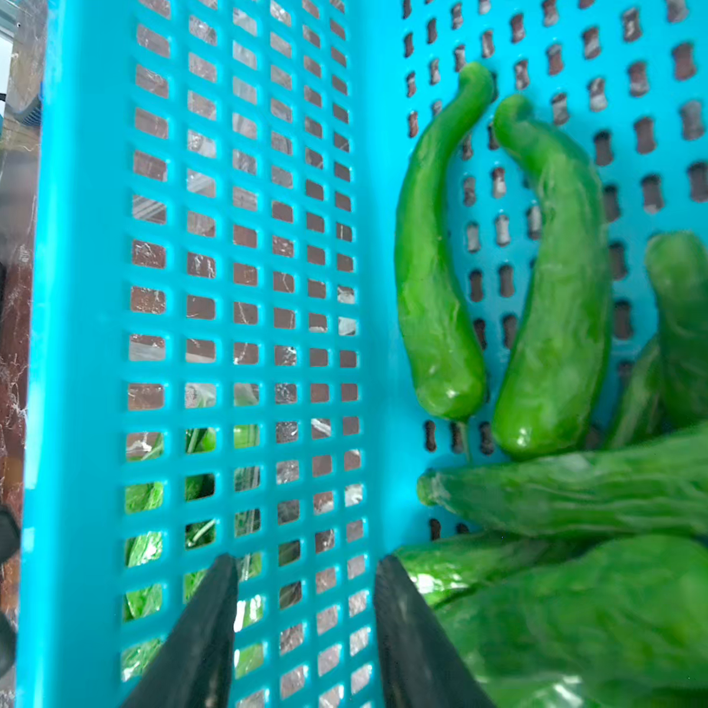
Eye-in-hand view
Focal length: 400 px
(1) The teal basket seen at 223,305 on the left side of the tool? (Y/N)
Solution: Y
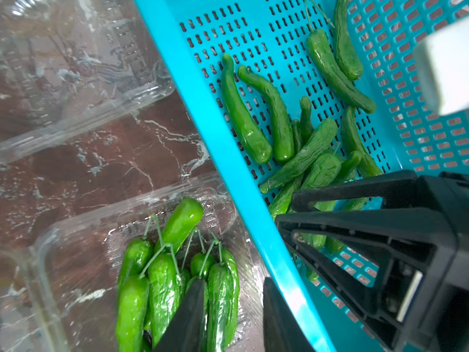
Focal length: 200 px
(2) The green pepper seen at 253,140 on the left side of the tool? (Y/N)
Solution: N
